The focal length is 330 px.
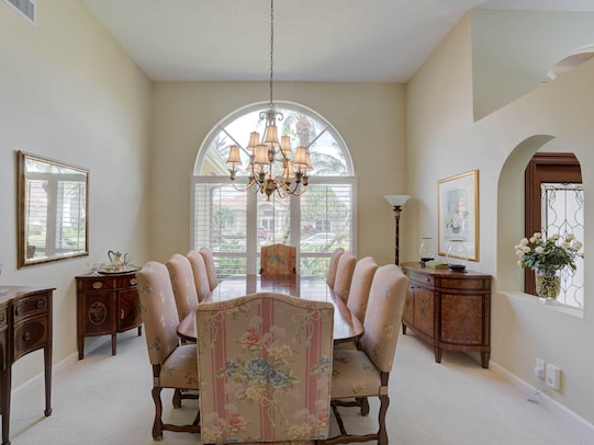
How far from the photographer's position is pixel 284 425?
1.54 m

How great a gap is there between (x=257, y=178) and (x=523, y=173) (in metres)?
2.36

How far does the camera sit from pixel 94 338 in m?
3.46

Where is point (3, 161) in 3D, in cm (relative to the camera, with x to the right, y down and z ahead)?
(-206, -43, 229)

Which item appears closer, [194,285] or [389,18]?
[194,285]

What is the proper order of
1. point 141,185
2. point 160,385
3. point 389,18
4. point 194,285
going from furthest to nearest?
point 141,185 → point 389,18 → point 194,285 → point 160,385

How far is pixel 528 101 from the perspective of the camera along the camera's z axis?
8.58ft

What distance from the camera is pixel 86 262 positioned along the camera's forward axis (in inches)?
129

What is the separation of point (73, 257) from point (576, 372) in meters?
4.05

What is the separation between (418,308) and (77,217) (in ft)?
11.5

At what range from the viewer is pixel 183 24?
345cm

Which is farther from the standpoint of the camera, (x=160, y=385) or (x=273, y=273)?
(x=273, y=273)

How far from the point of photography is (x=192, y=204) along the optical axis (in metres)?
4.85

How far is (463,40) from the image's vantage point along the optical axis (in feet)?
11.1

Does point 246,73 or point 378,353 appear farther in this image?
point 246,73

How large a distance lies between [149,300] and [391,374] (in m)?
2.15

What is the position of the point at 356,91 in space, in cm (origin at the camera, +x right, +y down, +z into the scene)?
(88, -196, 497)

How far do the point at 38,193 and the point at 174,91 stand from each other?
2825 millimetres

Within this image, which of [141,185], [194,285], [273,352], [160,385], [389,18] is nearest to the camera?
[273,352]

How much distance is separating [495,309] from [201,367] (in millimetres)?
2677

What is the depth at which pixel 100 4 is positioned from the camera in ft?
10.4

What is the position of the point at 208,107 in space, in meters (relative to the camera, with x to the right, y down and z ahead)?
(-1.32, -1.69, 4.87)

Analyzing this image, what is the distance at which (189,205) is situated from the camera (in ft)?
15.9
